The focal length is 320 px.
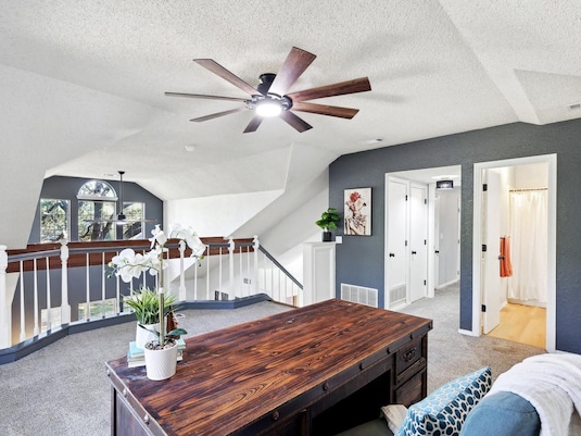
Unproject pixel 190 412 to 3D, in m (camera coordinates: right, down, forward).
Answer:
(-0.33, 0.64, 1.02)

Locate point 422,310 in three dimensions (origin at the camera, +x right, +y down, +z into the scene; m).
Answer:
(2.05, 1.45, 5.10)

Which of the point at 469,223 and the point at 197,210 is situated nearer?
the point at 469,223

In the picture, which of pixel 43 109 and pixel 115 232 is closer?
pixel 43 109

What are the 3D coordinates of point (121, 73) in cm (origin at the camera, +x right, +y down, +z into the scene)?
(-131, -111, 241)

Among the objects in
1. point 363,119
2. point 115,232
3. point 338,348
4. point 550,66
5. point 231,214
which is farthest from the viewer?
point 115,232

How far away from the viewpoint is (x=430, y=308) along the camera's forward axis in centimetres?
523

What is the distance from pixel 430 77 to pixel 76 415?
3.42m

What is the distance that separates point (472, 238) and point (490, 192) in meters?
0.62

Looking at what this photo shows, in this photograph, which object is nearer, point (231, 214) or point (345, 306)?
point (345, 306)

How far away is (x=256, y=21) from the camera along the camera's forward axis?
71.7 inches

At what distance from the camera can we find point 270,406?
3.49ft

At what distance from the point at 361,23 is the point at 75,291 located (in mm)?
8272

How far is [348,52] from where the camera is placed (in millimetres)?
2172

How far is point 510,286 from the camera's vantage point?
18.7 ft

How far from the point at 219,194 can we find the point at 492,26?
5612 mm

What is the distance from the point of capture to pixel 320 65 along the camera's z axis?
2.33m

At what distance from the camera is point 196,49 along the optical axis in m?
2.08

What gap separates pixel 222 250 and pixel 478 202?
4.36m

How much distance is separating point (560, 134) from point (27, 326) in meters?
9.50

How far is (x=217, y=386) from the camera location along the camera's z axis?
119 cm

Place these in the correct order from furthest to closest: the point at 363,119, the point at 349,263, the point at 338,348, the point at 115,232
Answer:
the point at 115,232, the point at 349,263, the point at 363,119, the point at 338,348

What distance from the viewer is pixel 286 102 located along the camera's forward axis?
2361 mm
